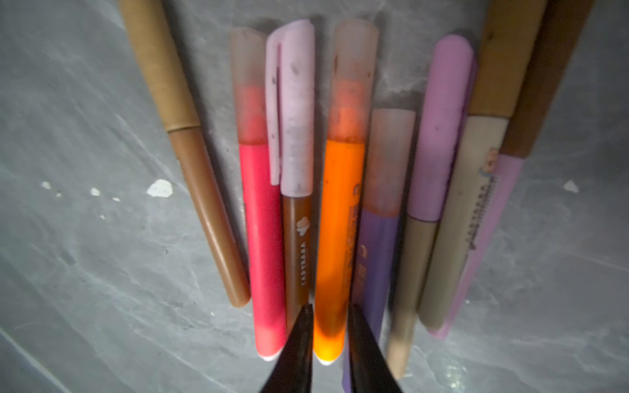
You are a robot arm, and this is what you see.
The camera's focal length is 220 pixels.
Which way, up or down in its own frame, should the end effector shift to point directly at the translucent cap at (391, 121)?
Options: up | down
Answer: up
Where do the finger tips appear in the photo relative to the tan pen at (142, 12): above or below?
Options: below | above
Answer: below
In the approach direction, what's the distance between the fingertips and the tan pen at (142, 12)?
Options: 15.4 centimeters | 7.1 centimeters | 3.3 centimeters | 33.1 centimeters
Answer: 3.3 centimeters
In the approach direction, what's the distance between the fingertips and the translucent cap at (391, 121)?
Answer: 1.7 centimeters
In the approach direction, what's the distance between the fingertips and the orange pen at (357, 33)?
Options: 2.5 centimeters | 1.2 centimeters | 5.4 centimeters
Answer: 2.5 centimeters
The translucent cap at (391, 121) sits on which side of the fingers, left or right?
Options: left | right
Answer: right
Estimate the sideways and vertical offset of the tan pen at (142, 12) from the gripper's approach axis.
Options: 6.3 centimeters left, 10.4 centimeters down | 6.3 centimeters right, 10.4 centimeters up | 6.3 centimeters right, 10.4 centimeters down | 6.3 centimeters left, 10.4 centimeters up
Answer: 6.3 centimeters left, 10.4 centimeters up
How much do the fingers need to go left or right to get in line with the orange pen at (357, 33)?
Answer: 1.1 centimeters right
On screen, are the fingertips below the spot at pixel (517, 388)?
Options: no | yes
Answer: no
